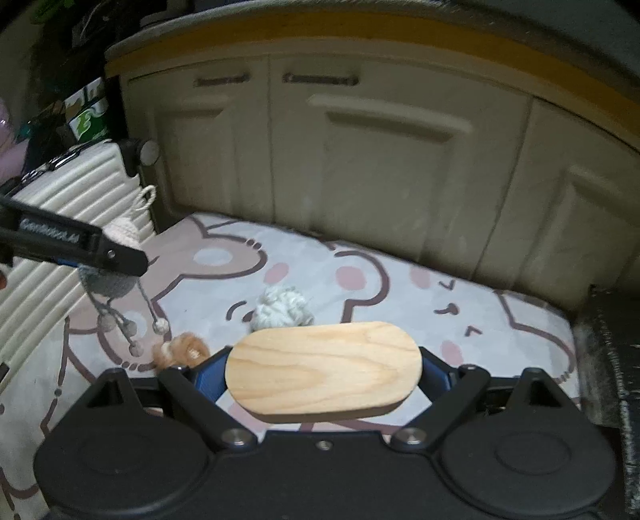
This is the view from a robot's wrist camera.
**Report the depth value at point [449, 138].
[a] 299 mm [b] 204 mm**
[a]

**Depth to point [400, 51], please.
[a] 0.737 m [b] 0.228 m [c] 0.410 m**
[b]

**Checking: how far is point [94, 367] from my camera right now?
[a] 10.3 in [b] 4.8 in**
[a]

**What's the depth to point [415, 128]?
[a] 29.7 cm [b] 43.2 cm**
[a]

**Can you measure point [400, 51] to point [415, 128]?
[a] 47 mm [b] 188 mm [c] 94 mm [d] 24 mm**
[c]

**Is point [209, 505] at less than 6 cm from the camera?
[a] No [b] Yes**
[b]

